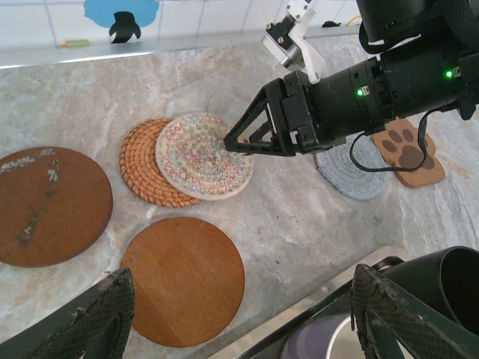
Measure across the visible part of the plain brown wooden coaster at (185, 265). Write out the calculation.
Actual size ≈ 10.7 cm
Opposite edges: (173, 218), (197, 343)
Size in the image = sqrt((197 - 173)^2 + (343 - 218)^2) = 127 px
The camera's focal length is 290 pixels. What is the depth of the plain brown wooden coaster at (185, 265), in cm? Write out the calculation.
Depth = focal length * actual size / size in the image = 290 * 10.7 / 127 = 24.4 cm
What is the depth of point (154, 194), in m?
0.286
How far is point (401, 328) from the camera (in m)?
0.067
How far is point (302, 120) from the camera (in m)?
0.238
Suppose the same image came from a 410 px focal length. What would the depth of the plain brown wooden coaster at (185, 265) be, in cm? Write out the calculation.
Depth = focal length * actual size / size in the image = 410 * 10.7 / 127 = 34.5 cm
